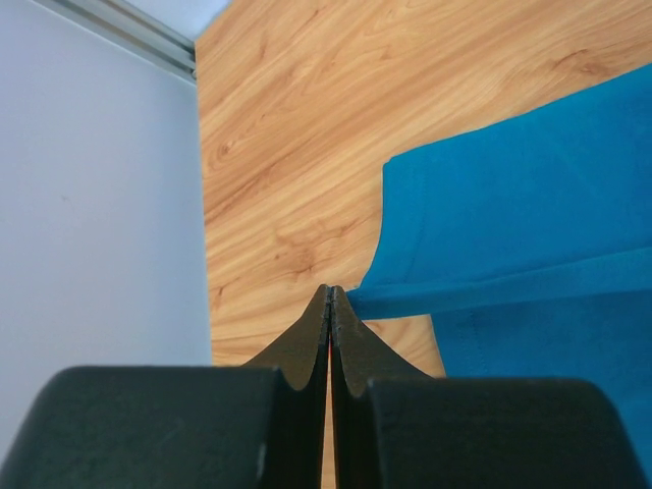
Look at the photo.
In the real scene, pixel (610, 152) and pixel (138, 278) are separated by 34 centimeters, point to point.
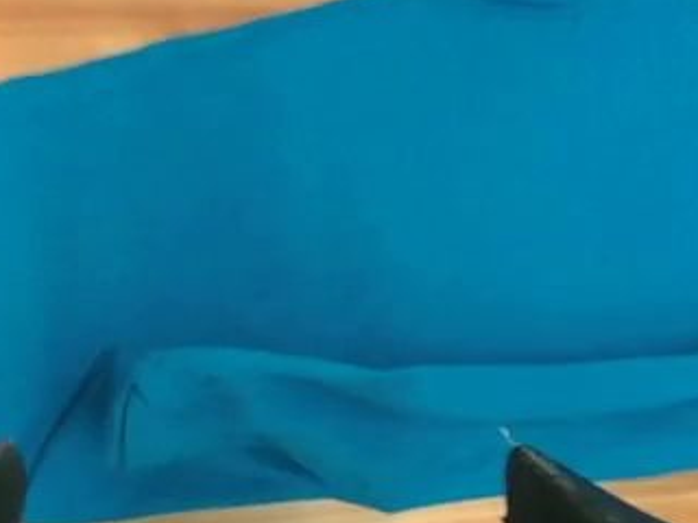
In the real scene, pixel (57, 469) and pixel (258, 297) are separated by 12 centimeters, point to point.
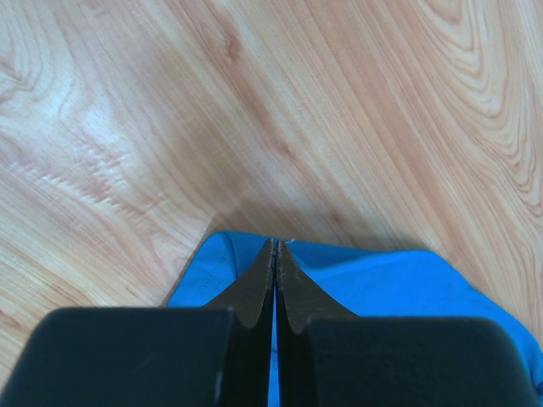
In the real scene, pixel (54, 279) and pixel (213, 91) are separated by 12 centimeters, point to point.
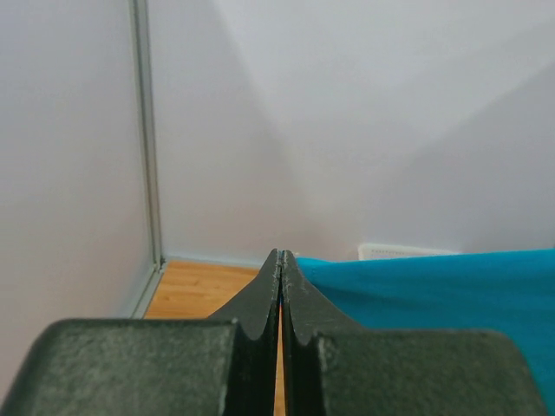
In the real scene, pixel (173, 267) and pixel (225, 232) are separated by 18 centimeters, point to point.
